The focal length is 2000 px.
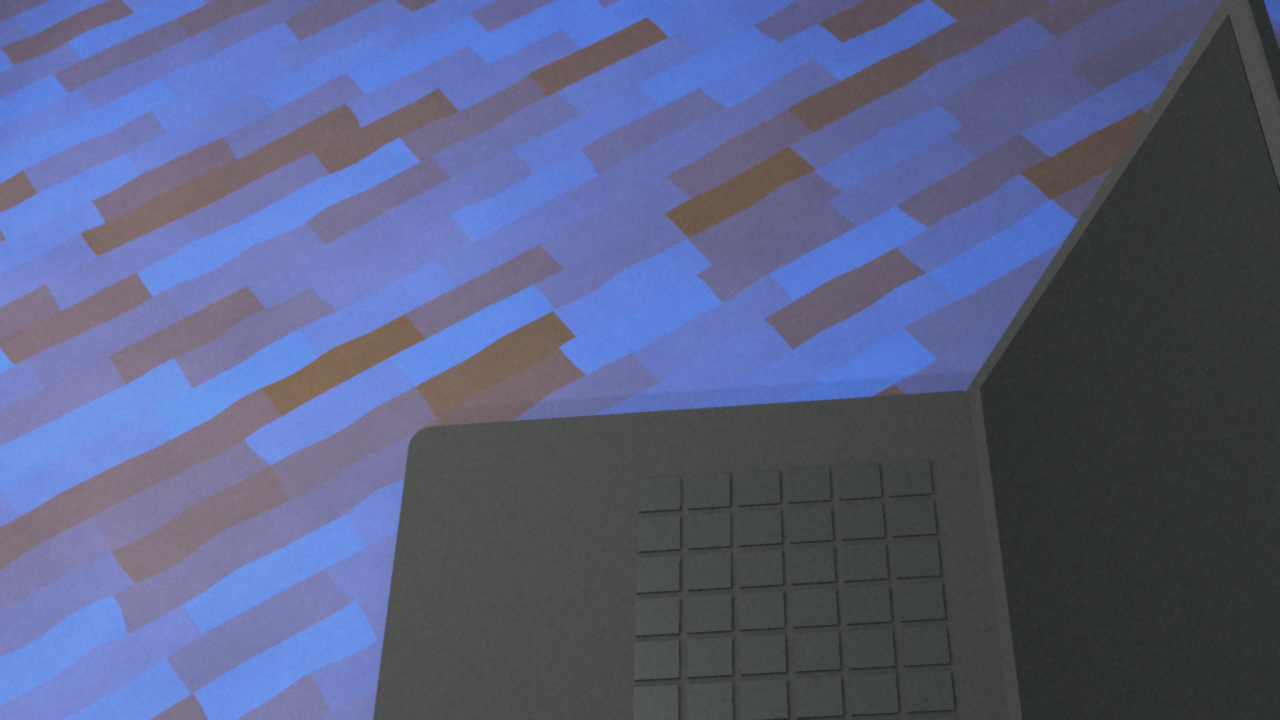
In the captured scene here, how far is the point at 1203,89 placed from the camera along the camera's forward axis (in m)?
0.644

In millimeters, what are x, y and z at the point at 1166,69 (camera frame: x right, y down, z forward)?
(241, -133, 915)

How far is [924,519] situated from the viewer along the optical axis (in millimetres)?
741

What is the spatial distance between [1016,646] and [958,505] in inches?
2.91

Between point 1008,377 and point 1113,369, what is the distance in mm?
87

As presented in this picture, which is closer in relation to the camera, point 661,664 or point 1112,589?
point 1112,589

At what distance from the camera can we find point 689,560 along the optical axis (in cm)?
74.2

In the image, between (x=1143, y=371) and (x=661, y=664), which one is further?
(x=661, y=664)

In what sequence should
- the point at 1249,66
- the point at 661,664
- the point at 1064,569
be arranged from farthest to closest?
the point at 661,664
the point at 1064,569
the point at 1249,66

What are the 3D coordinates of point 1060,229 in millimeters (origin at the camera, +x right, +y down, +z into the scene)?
(179, -56, 854)

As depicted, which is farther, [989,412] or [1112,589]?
[989,412]

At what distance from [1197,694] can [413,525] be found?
1.057 feet

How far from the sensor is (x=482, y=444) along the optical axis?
0.795 meters

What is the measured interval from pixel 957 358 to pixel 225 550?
0.993 ft

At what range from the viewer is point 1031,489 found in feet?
2.309

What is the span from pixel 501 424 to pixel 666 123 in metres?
0.201

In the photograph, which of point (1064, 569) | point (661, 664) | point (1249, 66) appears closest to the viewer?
point (1249, 66)

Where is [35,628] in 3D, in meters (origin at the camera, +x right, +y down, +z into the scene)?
(-0.234, 0.104, 0.776)

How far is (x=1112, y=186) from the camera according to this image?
2.284 feet

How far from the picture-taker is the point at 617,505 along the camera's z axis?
766 millimetres

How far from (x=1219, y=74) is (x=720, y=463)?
0.244 m

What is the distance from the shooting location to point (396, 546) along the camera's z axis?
767 millimetres

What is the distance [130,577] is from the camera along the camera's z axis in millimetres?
787
